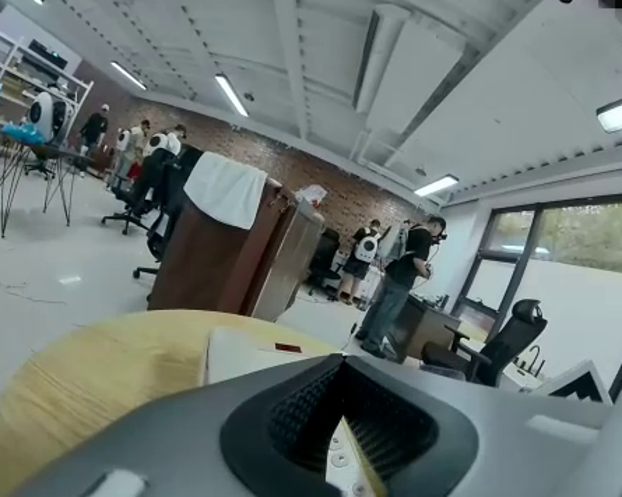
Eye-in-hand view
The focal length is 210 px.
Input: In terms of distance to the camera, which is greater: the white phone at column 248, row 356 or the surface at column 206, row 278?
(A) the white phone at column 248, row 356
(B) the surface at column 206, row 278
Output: B
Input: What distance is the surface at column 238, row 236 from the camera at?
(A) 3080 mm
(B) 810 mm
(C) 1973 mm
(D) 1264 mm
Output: B
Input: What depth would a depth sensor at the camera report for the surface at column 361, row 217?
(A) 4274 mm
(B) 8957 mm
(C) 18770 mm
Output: A
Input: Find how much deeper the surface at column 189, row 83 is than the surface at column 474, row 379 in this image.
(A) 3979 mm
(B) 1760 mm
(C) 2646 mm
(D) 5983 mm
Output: C
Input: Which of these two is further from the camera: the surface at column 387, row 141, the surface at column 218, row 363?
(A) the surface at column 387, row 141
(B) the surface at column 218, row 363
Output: A
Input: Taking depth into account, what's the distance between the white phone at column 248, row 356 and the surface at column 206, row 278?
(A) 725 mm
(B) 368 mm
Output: A
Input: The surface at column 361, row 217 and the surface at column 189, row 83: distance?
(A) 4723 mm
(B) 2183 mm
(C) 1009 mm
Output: A
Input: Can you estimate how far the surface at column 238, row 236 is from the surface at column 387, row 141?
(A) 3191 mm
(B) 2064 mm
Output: A
